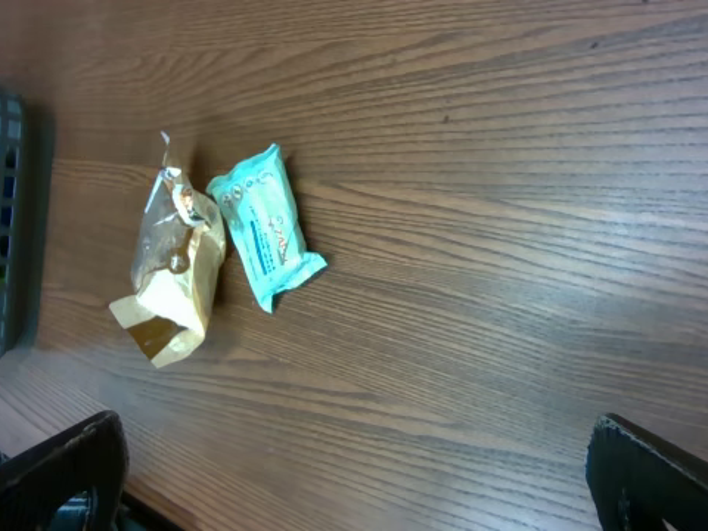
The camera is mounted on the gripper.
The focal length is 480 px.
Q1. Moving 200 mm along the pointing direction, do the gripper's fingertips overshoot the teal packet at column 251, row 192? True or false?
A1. false

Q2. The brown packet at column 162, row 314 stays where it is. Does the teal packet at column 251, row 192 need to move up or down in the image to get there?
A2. down

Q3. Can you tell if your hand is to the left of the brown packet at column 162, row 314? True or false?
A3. false

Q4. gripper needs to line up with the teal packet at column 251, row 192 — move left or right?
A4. left

